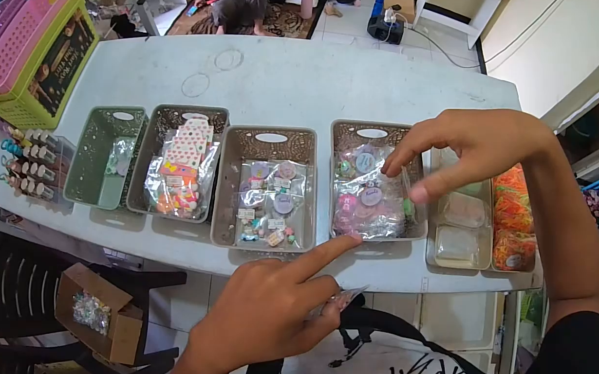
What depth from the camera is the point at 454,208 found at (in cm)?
34.6

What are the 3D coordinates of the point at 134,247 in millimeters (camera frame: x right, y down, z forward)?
(-230, 84, 366)

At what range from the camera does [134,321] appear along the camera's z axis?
2.562 feet

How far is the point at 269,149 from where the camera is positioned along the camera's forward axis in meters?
0.376

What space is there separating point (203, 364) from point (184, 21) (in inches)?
91.86

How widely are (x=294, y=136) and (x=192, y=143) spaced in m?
0.124

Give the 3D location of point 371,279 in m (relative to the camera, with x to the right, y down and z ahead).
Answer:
(0.088, 0.116, 0.354)

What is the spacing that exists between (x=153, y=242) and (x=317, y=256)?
0.243 meters

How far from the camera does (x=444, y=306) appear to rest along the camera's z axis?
0.952 metres

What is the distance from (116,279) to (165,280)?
0.689 feet

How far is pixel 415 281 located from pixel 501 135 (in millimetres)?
222

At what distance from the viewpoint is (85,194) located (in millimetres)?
352

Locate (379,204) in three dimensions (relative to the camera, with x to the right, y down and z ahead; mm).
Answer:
(92, 20, 336)

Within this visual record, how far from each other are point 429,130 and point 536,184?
0.126 m

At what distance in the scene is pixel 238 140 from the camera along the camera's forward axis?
0.357 m

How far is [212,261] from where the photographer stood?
366 mm

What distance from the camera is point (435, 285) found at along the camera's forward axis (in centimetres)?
35.4

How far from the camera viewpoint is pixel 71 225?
14.80 inches
